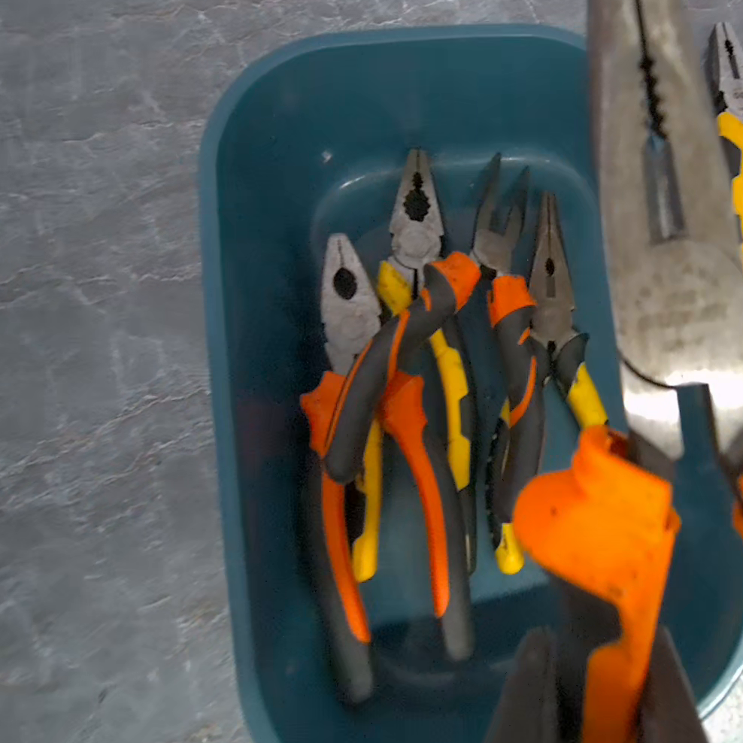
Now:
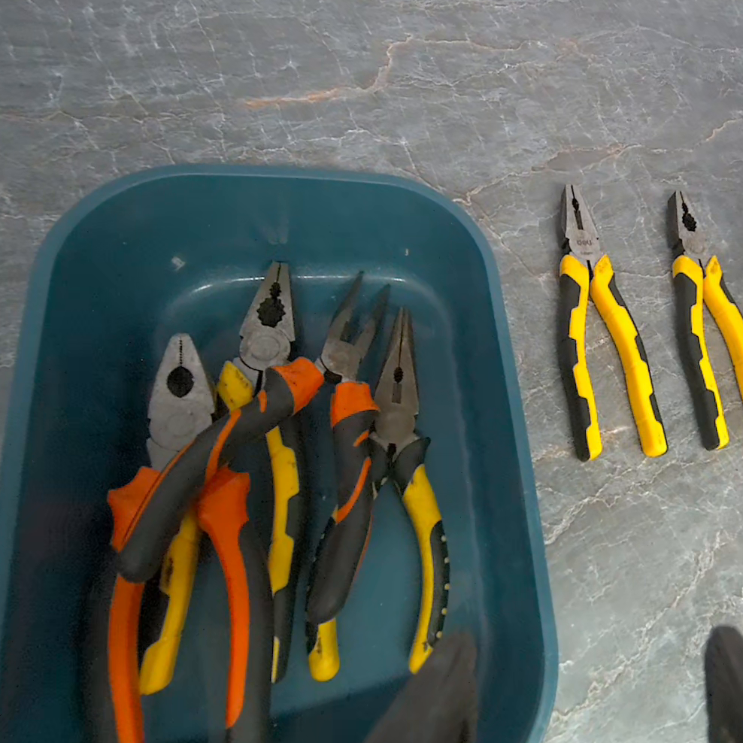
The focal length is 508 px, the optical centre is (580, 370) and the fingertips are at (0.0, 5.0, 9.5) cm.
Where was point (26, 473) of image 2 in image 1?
[232, 380]
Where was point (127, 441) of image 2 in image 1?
[307, 346]
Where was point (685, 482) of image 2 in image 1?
out of view
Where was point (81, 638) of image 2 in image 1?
[301, 532]
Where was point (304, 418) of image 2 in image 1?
[461, 317]
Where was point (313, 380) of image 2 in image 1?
[471, 275]
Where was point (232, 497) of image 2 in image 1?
[410, 399]
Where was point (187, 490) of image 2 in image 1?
[374, 393]
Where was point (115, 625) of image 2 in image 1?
[328, 520]
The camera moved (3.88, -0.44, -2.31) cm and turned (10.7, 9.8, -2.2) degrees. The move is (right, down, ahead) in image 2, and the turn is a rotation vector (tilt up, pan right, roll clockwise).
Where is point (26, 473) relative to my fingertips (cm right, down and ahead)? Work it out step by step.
Match in image 1: (232, 380)
Lens distortion: small
With the camera's turn undone = (232, 380) rotated by (-10.7, -9.8, 2.2) degrees = (74, 468)
Disparity in x = 74 - 26 = 48 px
Pixels from centre = 74 - 580 = -506 px
Depth = (focal length * move right - pixels from centre * move ahead) / disparity = (508 * 3.88 - (-506) * (-2.31)) / 48 = (1971.04 - 1168.86) / 48 = 802.18 / 48 = 16.7 cm
Right of the camera ~ -18.3 cm
Down from the camera ~ 3.2 cm
From the fingertips = (right, down, depth) - fingertips = (-18.3, 3.2, 16.7) - (0.0, 5.0, 9.5) = (-18.3, -1.8, 7.2) cm
Would the fingertips close on that exact spot? no
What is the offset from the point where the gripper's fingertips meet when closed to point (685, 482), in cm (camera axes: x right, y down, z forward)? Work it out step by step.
Match in image 1: out of view, so can't triangulate
Depth by eye ~ 30.8 cm
Right of the camera ~ 6.4 cm
Down from the camera ~ 6.4 cm
From the fingertips = (right, down, depth) - fingertips = (6.4, 6.4, 30.8) - (0.0, 5.0, 9.5) = (6.4, 1.4, 21.3) cm
Would the fingertips close on that exact spot? no
